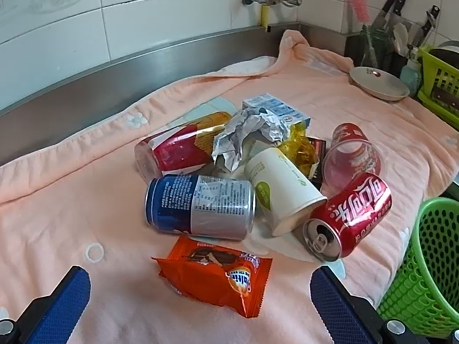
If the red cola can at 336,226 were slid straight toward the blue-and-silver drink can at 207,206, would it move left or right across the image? left
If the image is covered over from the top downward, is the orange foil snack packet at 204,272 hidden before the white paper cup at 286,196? no
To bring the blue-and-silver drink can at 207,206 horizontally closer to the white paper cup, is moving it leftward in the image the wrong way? yes
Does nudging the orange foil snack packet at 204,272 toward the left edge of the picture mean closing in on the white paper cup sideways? no
